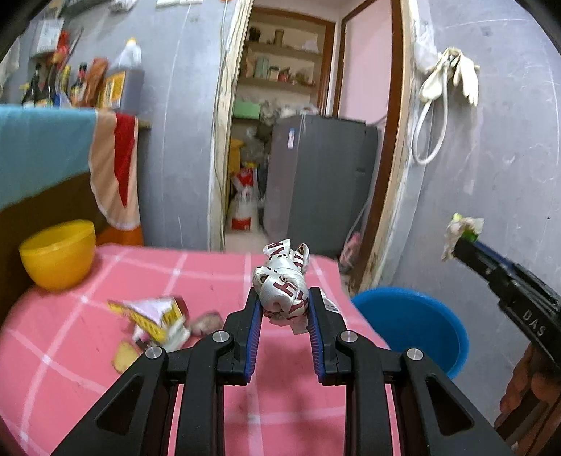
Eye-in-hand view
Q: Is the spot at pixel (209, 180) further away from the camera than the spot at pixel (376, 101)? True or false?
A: False.
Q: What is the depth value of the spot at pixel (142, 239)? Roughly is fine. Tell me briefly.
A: The spot at pixel (142, 239) appears at a camera distance of 514mm.
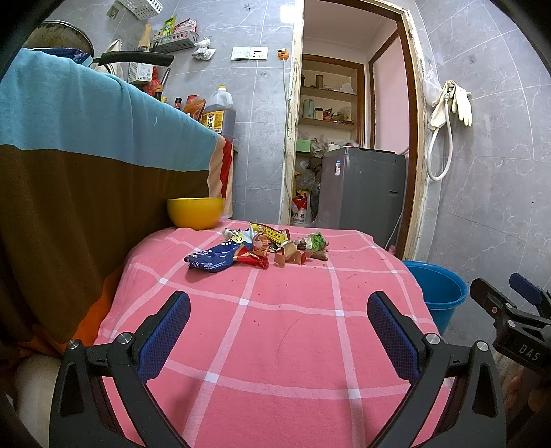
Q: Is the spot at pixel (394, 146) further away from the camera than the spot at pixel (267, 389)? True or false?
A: True.
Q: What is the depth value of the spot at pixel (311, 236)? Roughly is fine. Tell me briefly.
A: The spot at pixel (311, 236) appears at a camera distance of 389mm.
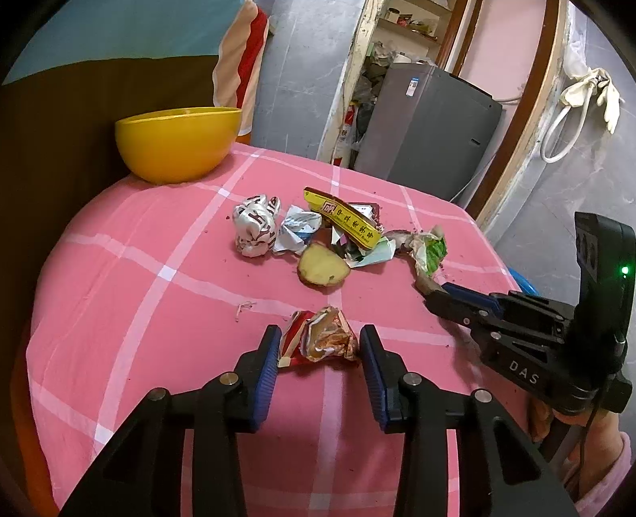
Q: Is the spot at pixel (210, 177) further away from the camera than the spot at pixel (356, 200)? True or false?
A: False.
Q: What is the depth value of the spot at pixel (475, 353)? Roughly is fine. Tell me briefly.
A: The spot at pixel (475, 353) appears at a camera distance of 144mm.
